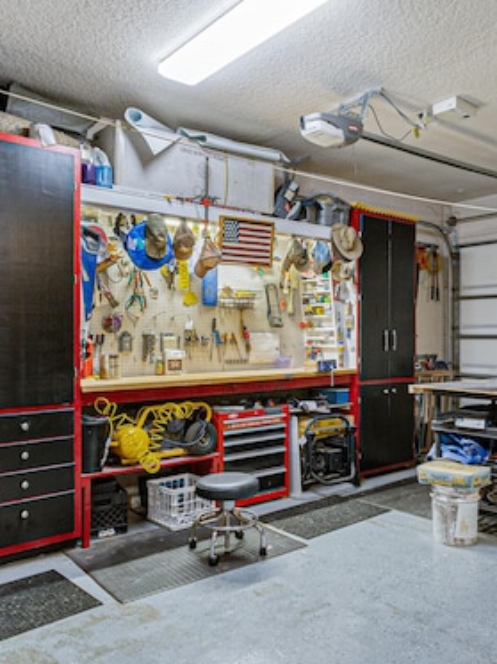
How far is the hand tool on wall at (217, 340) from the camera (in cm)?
478.7
